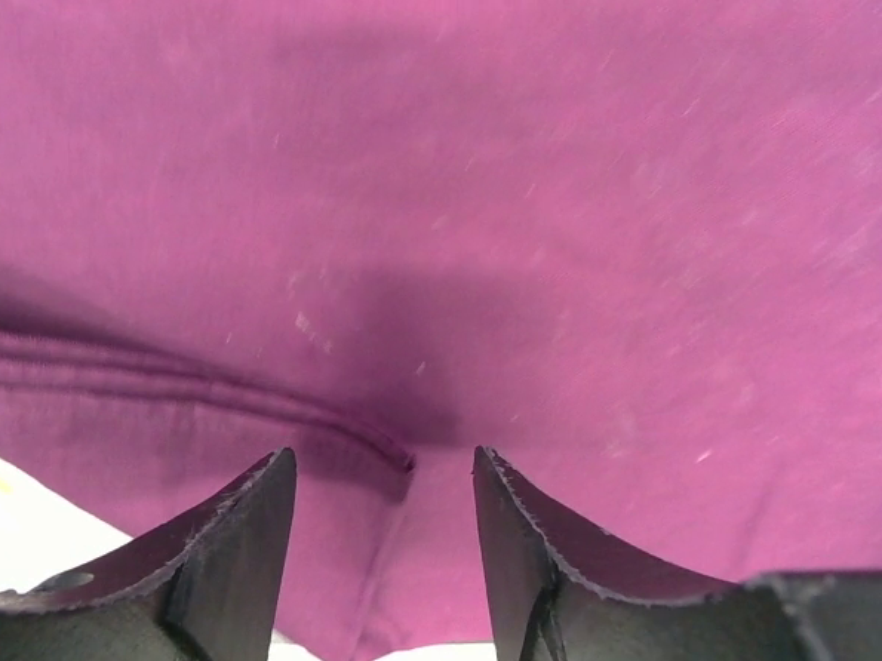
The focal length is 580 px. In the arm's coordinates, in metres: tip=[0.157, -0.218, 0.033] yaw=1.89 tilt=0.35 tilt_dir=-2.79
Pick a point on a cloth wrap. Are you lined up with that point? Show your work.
Cloth wrap: at (526, 223)
Spot straight below the gripper: (388, 413)
Error right in the picture ~ 0.034 m
Error up in the picture ~ 0.055 m
Picture right, in the arm's axes = (cos(yaw), sin(yaw)) = (cos(1.89), sin(1.89)) = (-0.314, 0.949)
Picture up, in the arm's axes = (-sin(yaw), cos(yaw)) = (-0.949, -0.314)
Move = error right * picture right + error up * picture up = 0.034 * (-0.314, 0.949) + 0.055 * (-0.949, -0.314) = (-0.063, 0.015) m
Goal = tip + move = (0.157, -0.218) + (-0.063, 0.015) = (0.094, -0.203) m
Length of the move = sqrt((-0.063)**2 + 0.015**2) = 0.065 m
Lined up (within 0.02 m)? 0.065 >= 0.02, so no
